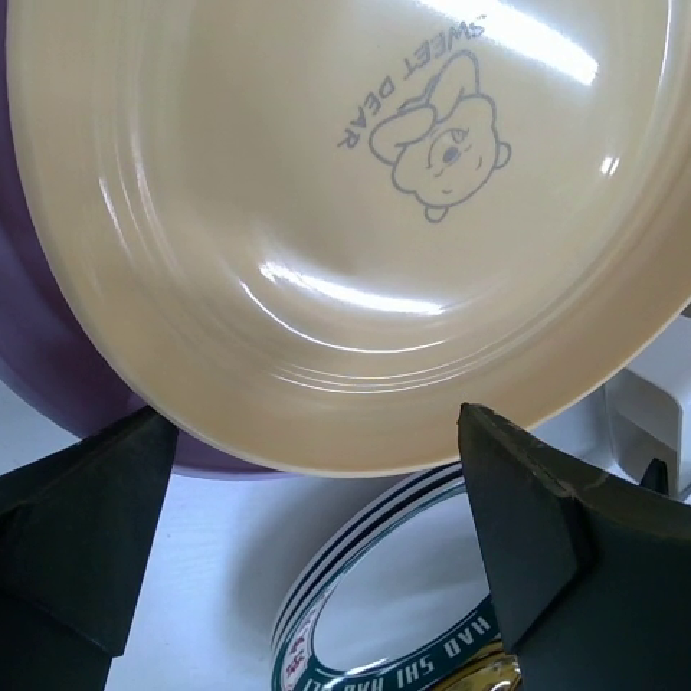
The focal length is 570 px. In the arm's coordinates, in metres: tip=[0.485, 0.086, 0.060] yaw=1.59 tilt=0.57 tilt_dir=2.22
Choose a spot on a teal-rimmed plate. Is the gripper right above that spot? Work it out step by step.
Teal-rimmed plate: pixel (445, 634)
Going straight down, the gripper lands at: (297, 394)
Error right in the image: about 0.095 m
Error up in the image: about -0.225 m
Image right, in the arm's axes = (cos(yaw), sin(yaw)) = (cos(1.59), sin(1.59)) = (-0.019, 1.000)
Image up, in the arm's axes = (-sin(yaw), cos(yaw)) = (-1.000, -0.019)
Move = error right * image right + error up * image up = 0.095 * (-0.019, 1.000) + (-0.225) * (-1.000, -0.019) = (0.223, 0.099) m
Target = tip + move = (0.485, 0.086) + (0.223, 0.099) = (0.708, 0.185) m
Distance to move = sqrt(0.223^2 + 0.099^2) = 0.244 m
Lined up (within 0.02 m)? 0.244 >= 0.02, so no
